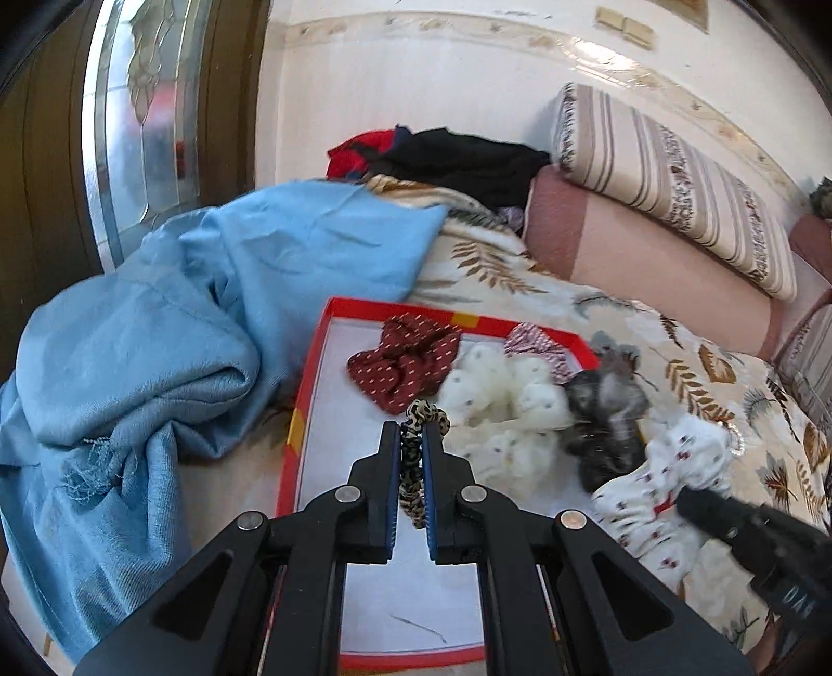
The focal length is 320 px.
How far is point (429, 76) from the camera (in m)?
0.635
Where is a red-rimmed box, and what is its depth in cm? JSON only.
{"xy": [304, 395], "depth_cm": 19.6}
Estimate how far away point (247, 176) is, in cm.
82.7
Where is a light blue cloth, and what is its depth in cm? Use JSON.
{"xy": [172, 333], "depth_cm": 16.5}
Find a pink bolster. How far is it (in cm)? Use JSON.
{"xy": [624, 245], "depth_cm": 50.5}
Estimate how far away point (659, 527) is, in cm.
10.1
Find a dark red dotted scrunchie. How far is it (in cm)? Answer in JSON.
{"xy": [401, 364], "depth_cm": 21.8}
